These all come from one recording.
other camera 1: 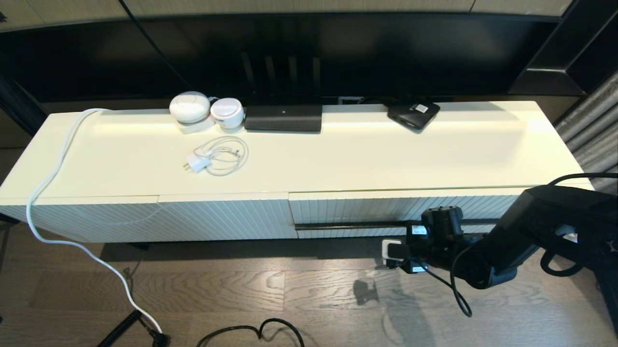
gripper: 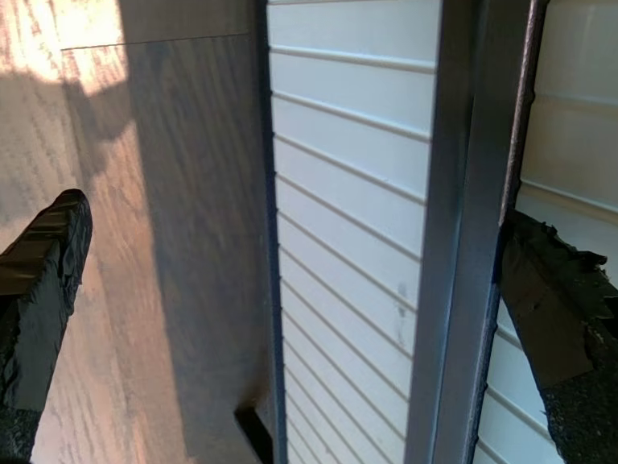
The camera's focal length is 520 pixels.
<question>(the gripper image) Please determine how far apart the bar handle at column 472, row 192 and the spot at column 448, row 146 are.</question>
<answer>1.5 centimetres</answer>
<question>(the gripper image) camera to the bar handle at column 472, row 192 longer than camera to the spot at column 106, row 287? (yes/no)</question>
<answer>no</answer>
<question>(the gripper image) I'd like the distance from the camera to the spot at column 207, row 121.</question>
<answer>36.0 centimetres</answer>
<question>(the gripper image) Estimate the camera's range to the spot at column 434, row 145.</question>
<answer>15.4 centimetres</answer>
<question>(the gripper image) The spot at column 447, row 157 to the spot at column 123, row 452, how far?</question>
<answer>40.2 centimetres</answer>
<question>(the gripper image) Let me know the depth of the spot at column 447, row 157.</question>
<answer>15.3 centimetres</answer>
